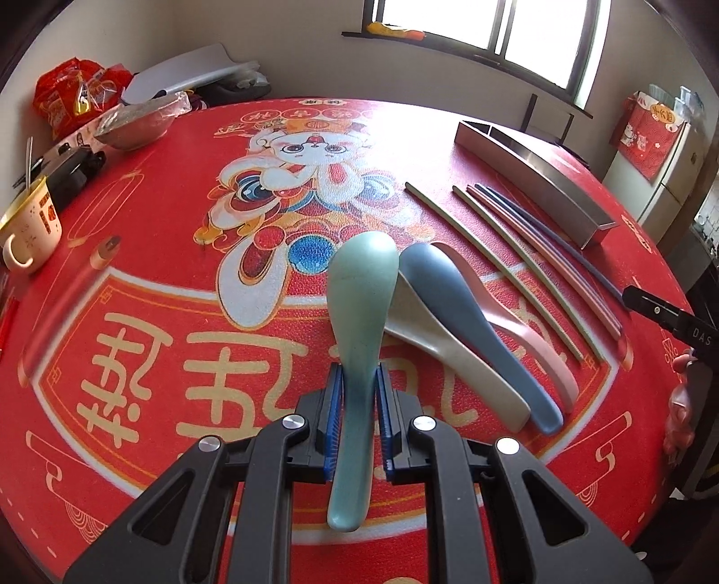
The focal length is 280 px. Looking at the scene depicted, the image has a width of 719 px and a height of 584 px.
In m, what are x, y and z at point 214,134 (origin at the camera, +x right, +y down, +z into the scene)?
(-0.227, -0.263, 0.340)

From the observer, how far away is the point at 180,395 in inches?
4.76

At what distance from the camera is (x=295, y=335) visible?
0.499 feet

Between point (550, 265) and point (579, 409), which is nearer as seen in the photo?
point (579, 409)

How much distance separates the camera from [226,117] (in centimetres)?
39.6

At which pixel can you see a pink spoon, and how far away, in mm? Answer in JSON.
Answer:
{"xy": [526, 333], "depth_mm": 142}

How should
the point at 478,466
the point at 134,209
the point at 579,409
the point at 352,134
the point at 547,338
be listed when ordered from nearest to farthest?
the point at 478,466 < the point at 579,409 < the point at 547,338 < the point at 134,209 < the point at 352,134

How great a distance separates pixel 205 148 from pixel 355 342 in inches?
14.45

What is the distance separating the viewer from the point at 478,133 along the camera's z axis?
1.069 feet

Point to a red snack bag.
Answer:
(72,99)

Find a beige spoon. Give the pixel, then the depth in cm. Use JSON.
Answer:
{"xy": [450, 355], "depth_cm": 13.2}

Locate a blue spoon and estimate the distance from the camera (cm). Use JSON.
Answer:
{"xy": [472, 328], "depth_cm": 14.7}

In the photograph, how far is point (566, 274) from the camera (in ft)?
0.671

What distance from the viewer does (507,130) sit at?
53.5cm

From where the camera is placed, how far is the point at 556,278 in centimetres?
20.6

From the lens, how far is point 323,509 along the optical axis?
9.8 centimetres

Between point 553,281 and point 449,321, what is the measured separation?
13.8 centimetres

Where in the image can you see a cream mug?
(32, 229)

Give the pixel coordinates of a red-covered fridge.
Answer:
(652, 148)

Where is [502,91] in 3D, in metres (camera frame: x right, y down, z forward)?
(0.755, -1.078, 0.987)

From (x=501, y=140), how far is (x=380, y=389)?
47.8cm

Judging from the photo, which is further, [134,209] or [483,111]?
[483,111]

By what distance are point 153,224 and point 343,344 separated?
0.724ft
